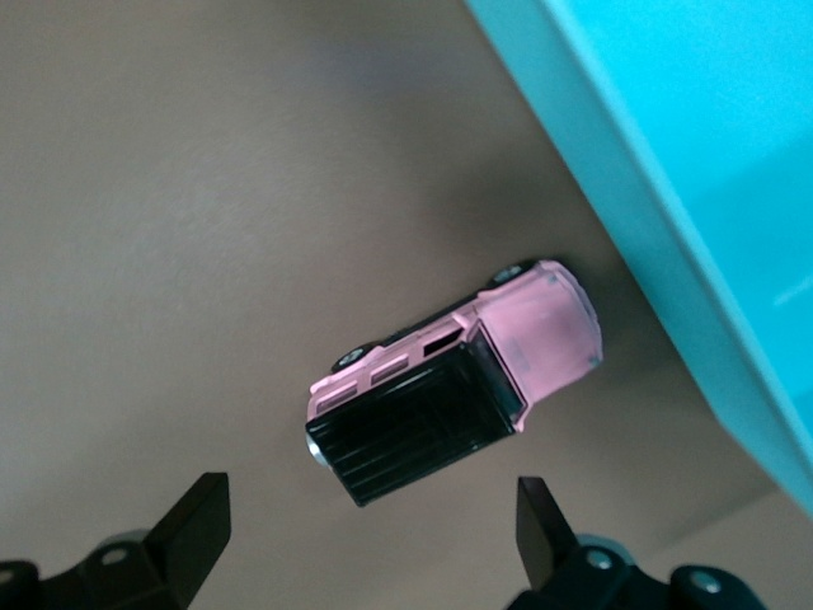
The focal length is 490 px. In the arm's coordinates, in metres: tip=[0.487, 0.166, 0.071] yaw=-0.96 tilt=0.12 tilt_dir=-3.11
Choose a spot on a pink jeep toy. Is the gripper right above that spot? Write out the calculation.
Pink jeep toy: pixel (422, 397)
Going straight down, the gripper lands at: (385, 446)
Offset right in the picture ≈ 0.015 m
Offset up in the picture ≈ 0.021 m
Picture right, in the arm's axes = (cos(yaw), sin(yaw)) = (cos(-0.96), sin(-0.96)) = (0.574, -0.819)
Picture up, in the arm's axes = (-sin(yaw), cos(yaw)) = (0.819, 0.574)
Move = offset right × picture right + offset up × picture up = 0.015 × (0.574, -0.819) + 0.021 × (0.819, 0.574) = (0.026, 0.000) m
New position = tip + move = (0.487, 0.166) + (0.026, 0.000) = (0.513, 0.166) m
Distance to move = √(0.026² + 0.000²) = 0.026 m
Lined up (within 0.02 m)? 0.026 ≥ 0.02, so no
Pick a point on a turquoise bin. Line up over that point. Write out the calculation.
Turquoise bin: pixel (673, 104)
Going straight down, the gripper lands at: (385, 446)
Offset right in the picture ≈ 0.118 m
Offset up in the picture ≈ 0.130 m
Picture right, in the arm's axes = (cos(yaw), sin(yaw)) = (cos(-0.96), sin(-0.96)) = (0.574, -0.819)
Picture up, in the arm's axes = (-sin(yaw), cos(yaw)) = (0.819, 0.574)
Move = offset right × picture right + offset up × picture up = 0.118 × (0.574, -0.819) + 0.130 × (0.819, 0.574) = (0.174, -0.022) m
New position = tip + move = (0.487, 0.166) + (0.174, -0.022) = (0.661, 0.144) m
Distance to move = √(0.174² + (-0.022)²) = 0.175 m
Lined up to begin with (within 0.02 m)? 0.175 ≥ 0.02, so no
